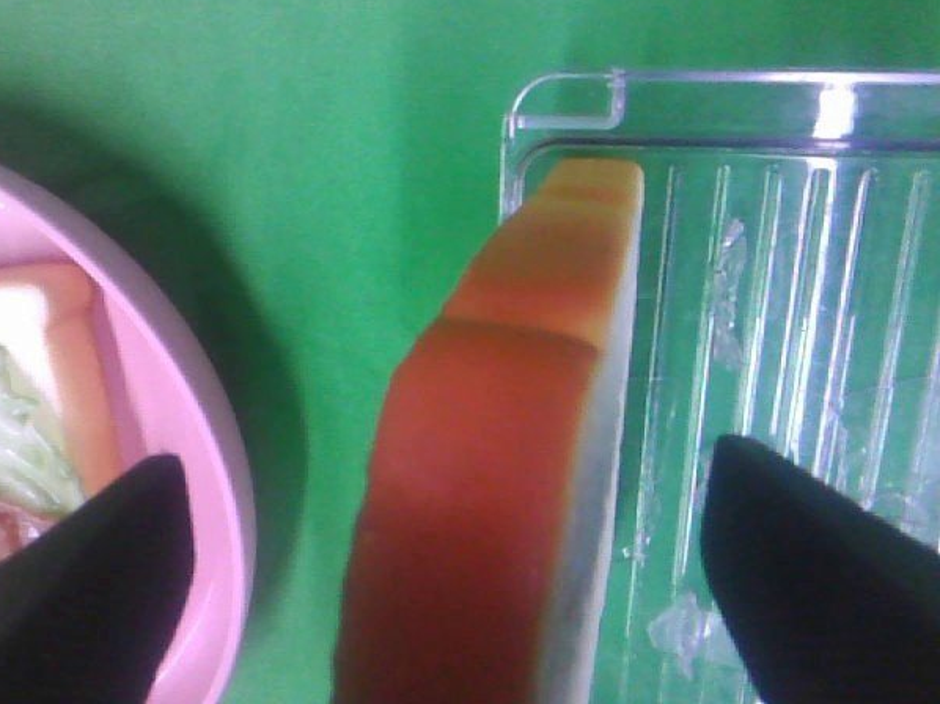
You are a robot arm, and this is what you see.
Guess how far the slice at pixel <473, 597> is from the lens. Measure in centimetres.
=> 7.3 cm
